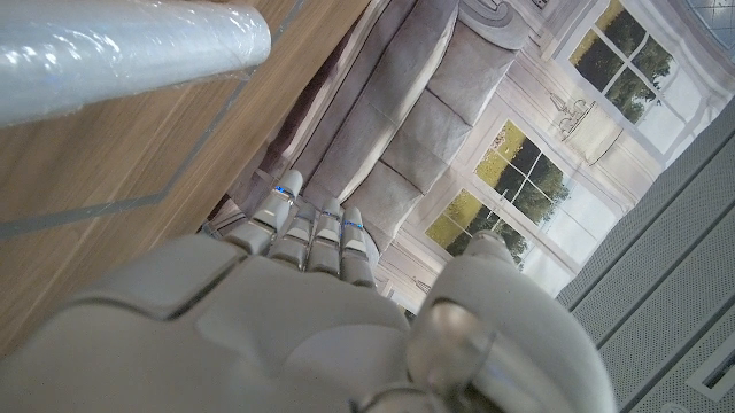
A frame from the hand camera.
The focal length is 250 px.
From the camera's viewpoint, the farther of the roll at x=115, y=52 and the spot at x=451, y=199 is the spot at x=451, y=199.
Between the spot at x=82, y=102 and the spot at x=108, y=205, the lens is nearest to the spot at x=82, y=102.
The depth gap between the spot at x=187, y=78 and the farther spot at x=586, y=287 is 115.9 centimeters.
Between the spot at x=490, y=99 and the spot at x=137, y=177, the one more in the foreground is the spot at x=137, y=177.
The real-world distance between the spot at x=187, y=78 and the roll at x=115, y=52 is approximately 4.9 centimeters.
